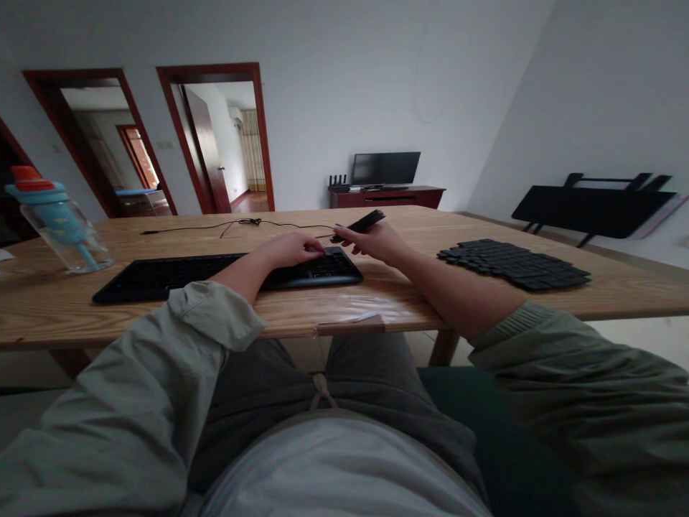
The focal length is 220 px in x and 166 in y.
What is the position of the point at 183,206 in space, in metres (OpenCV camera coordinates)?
(-1.928, -0.837, 2.280)

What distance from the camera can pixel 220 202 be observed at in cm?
265.2

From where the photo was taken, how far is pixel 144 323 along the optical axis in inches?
7.09

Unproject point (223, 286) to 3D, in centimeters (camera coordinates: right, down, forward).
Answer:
(-13.4, 4.2, 22.2)

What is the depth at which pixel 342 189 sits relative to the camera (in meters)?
2.509

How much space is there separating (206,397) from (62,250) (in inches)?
17.42

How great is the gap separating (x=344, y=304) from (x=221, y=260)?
255 millimetres

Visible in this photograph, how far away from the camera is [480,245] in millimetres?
552

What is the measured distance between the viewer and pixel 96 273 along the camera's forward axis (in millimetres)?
340

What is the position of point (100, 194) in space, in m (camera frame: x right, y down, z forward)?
(-2.831, -0.994, 1.982)

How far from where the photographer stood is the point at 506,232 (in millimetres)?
713

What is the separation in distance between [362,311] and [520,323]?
0.152m

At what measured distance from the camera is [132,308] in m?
0.264

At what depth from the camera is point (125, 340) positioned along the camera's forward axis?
158 millimetres

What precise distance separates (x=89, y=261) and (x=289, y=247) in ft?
1.419

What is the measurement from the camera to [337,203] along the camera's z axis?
8.320 ft
